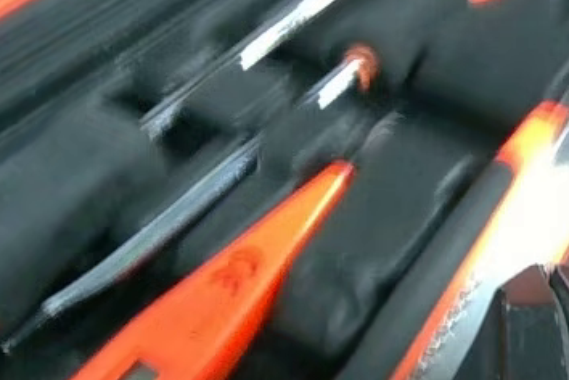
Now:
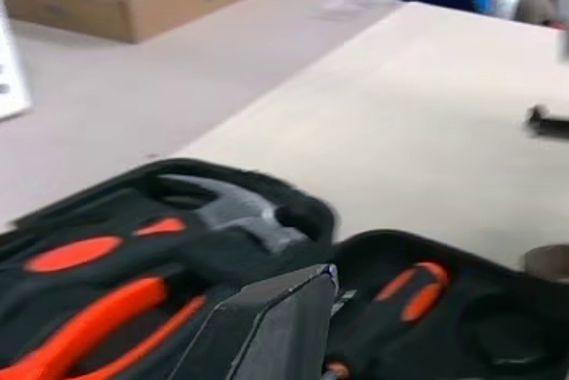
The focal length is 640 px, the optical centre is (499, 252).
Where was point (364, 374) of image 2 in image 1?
[408, 71]
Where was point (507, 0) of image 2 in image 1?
out of view
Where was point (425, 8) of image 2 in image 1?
out of view
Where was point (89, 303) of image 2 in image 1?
out of view
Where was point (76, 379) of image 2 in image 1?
out of view
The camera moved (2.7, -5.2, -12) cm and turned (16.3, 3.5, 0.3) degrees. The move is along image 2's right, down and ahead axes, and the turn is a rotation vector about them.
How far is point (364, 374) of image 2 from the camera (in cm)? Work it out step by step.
In image 1: (408, 71)
Lens distortion: small
With the camera's turn undone = (408, 71) rotated by (-16.3, -3.5, -0.3) degrees = (371, 257)
Parallax in y = 257 - 374 = -117 px
Pixels from centre = 257 - 252 = 5 px
Depth = (focal length · move down - pixels from centre · move ahead) / parallax = (640 · (-5.2) - 5 · (-12)) / (-117) = (-3328 - (-60)) / (-117) = -3268 / (-117) = 27.9 cm
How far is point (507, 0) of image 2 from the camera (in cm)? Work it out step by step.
In image 1: out of view, so can't triangulate
Depth by eye ≈ 100.6 cm
